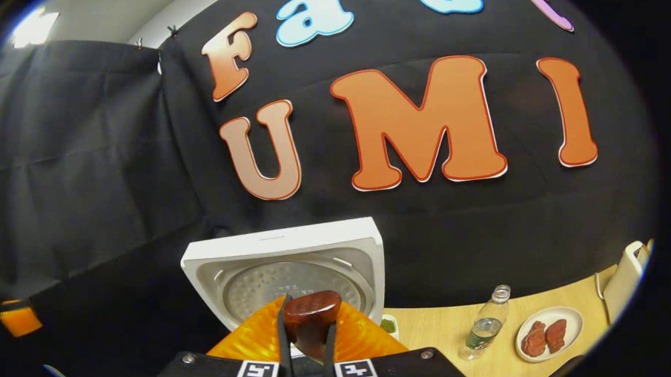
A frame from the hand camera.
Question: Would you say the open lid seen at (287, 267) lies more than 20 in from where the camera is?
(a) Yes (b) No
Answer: (b) No

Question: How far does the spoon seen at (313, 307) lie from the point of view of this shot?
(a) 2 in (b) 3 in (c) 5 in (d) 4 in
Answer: (d) 4 in

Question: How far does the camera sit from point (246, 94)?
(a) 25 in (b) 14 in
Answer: (a) 25 in

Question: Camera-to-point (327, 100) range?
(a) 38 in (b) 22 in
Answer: (b) 22 in

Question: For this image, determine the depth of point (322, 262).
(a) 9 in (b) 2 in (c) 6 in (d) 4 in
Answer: (a) 9 in

